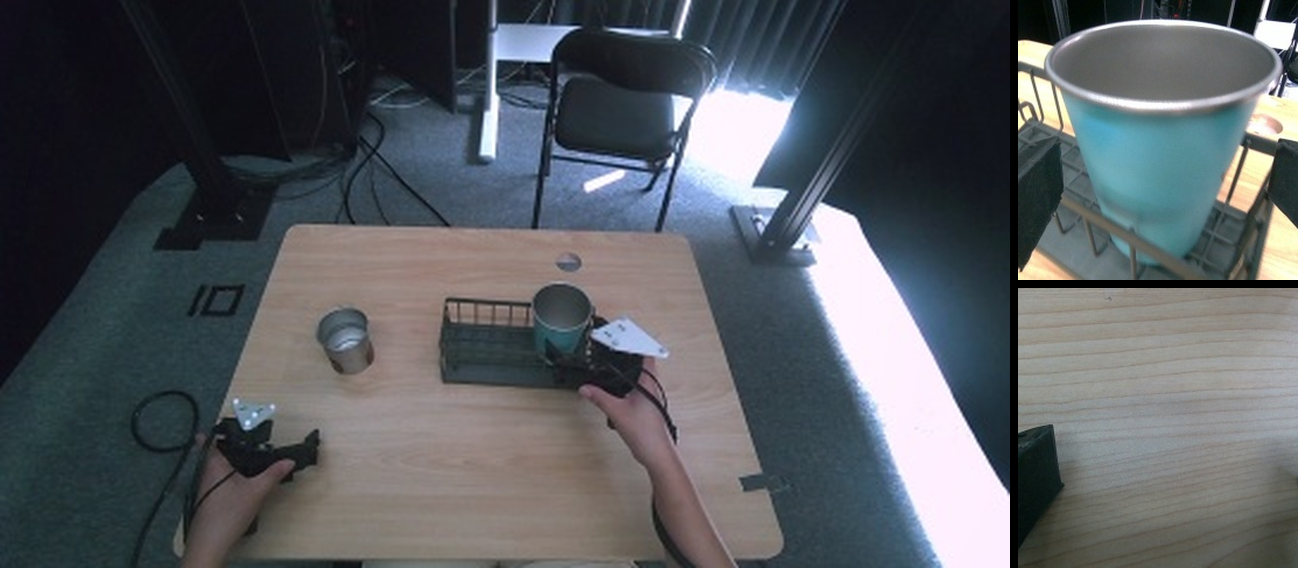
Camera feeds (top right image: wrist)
How much larger is the depth of the spot at <1022, 99> than that of the spot at <1202, 258>? -> 0.202 m
Distance of the spot at <1068, 168> from the lens? -> 0.223 m
How far is the spot at <1217, 252> from me, looking through this camera? -> 0.171 m
what depth is the spot at <1023, 110> at -> 0.346 m
Ranking the spot at <1266, 37> and the spot at <1085, 229> by distance from the camera, which comes out farther? -> the spot at <1266, 37>
Please compute the straight-line distance between the spot at <1217, 252> and the spot at <1068, 168>. -> 0.140 m
What's the length of the vector from the spot at <1266, 37> to the spot at <1023, 110>? -> 1.615 m
